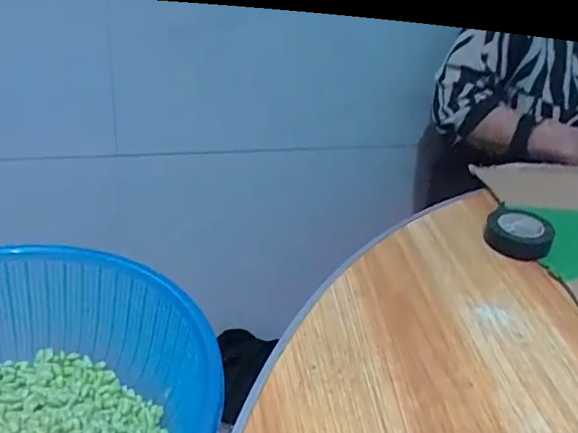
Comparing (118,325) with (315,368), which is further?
(118,325)

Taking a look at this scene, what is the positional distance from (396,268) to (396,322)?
0.067m

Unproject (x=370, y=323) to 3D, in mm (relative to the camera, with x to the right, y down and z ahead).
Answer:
(62, 82, 435)

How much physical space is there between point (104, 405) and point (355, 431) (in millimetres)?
379

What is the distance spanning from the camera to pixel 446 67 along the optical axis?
3.013ft

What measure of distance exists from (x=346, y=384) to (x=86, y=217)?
970 millimetres

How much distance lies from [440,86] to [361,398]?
68.3cm

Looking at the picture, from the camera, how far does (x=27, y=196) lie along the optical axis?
1.178 m

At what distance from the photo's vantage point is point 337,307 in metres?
0.441

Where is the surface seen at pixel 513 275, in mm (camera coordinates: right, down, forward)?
(199, 52, 504)

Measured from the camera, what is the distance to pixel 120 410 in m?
0.629

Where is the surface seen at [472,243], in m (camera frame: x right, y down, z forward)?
(0.175, 0.026, 0.542)

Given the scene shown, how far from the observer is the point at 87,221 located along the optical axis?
1240 mm

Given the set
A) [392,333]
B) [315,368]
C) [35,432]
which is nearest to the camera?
[315,368]

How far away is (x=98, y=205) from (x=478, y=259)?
0.855m

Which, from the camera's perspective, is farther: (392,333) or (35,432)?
(35,432)

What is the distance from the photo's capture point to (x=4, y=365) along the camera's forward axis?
2.180 ft

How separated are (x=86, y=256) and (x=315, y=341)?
363 mm

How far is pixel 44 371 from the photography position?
0.668m

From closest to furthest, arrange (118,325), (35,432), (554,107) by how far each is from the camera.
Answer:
(35,432), (118,325), (554,107)

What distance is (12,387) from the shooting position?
25.34 inches

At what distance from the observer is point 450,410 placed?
0.371 meters

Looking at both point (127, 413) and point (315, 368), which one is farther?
point (127, 413)
